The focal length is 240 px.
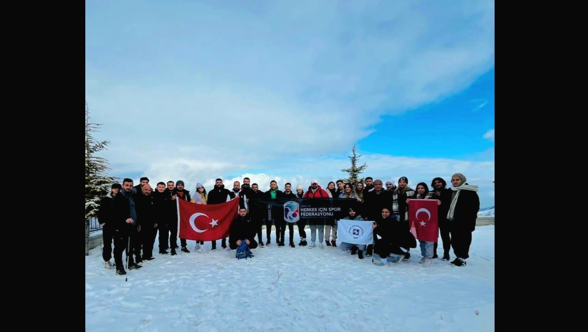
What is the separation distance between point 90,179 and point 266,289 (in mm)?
7858

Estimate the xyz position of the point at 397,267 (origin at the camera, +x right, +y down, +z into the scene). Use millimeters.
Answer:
(2608, 2572, 6033)

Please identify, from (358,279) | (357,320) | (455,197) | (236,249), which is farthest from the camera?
(236,249)

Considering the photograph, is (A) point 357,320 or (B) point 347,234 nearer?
(A) point 357,320

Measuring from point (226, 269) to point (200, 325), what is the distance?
7.99 feet

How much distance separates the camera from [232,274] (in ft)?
17.8

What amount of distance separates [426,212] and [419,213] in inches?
6.9

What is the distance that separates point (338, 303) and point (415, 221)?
373 centimetres

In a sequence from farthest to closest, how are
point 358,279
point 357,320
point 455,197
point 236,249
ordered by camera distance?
1. point 236,249
2. point 455,197
3. point 358,279
4. point 357,320

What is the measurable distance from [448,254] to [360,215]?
2.50 m

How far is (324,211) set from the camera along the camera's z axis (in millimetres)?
8292

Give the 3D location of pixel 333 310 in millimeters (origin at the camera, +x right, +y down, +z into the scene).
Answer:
(631, 2331, 3840)

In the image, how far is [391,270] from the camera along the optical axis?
582 cm

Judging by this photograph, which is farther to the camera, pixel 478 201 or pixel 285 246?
pixel 285 246

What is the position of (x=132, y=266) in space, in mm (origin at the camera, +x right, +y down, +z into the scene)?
(-3940, 2461, 5746)

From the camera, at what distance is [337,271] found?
18.4ft

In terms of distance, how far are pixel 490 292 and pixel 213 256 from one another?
650cm

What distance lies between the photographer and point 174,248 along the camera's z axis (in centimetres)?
724

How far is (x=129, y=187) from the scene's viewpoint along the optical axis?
5635mm

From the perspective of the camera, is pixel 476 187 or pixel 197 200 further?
pixel 197 200

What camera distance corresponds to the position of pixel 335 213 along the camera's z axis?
8.20m

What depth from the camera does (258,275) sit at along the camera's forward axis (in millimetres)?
5348

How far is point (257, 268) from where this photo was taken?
5.85m
